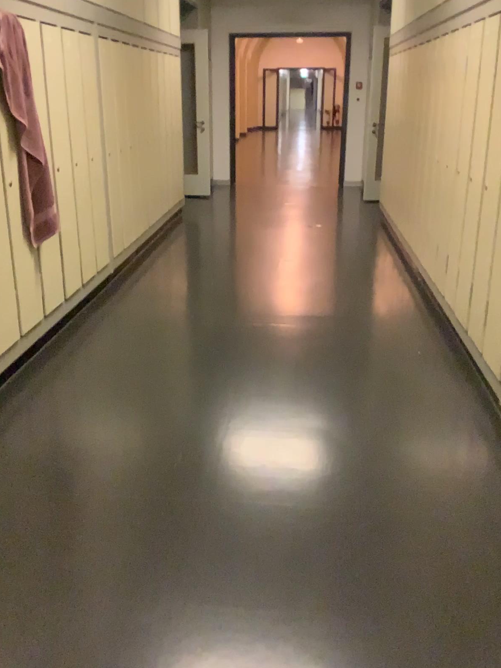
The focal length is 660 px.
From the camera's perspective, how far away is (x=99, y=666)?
1746 mm

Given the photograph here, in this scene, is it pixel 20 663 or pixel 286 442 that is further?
pixel 286 442

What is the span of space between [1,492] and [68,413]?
0.63 metres

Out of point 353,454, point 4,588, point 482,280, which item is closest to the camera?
point 4,588

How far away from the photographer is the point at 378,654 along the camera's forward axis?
1793 mm

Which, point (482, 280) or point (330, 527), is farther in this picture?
point (482, 280)

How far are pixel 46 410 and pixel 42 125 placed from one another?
5.17 feet

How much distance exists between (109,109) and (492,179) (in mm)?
2960

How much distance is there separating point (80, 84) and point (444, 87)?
7.61ft

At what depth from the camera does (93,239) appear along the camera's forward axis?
15.0 feet

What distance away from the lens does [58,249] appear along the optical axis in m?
3.90

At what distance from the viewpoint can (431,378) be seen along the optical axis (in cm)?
344

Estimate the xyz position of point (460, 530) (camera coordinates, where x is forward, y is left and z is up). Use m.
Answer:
(2.28, -0.71, -0.66)

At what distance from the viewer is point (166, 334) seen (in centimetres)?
401

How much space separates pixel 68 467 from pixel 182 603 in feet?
2.93

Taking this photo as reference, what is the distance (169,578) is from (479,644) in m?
0.89

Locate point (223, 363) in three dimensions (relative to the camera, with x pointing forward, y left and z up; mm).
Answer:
(3622, 149, -157)

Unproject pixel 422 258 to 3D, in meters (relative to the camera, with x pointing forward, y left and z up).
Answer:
(4.83, -1.26, 0.55)

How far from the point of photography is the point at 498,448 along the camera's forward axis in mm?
2787

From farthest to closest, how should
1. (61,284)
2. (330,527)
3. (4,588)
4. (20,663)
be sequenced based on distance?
1. (61,284)
2. (330,527)
3. (4,588)
4. (20,663)

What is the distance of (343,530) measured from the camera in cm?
227

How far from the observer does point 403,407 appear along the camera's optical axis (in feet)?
10.3

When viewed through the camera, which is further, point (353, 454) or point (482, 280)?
point (482, 280)
